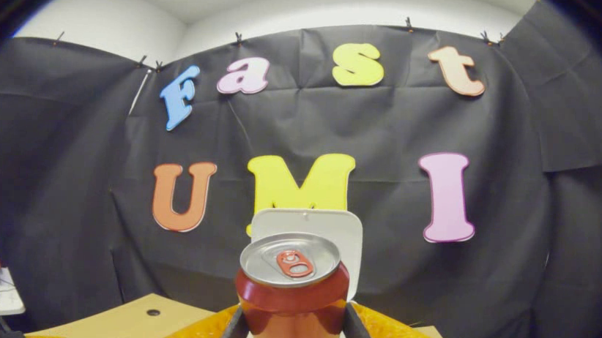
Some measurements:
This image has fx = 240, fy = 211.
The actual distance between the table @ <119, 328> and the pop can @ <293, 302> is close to 84.6 cm.
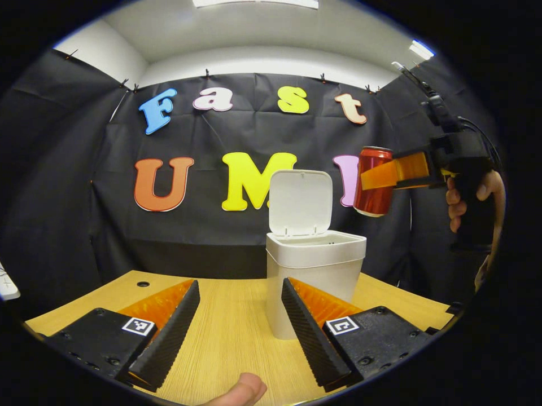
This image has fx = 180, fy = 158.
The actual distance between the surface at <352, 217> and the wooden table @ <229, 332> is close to 75.9 cm.
